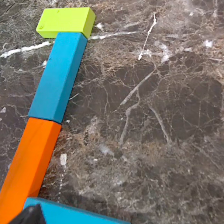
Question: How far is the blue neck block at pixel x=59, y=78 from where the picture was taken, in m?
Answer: Roughly 0.260 meters

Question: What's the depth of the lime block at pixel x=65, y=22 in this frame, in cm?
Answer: Roughly 28.1 centimeters

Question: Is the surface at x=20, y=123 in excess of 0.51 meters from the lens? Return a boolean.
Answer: False

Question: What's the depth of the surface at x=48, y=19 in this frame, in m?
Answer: Roughly 0.293 meters

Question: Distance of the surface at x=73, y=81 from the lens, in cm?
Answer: Roughly 26.7 centimeters

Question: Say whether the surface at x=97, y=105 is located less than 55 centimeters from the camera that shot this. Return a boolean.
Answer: True

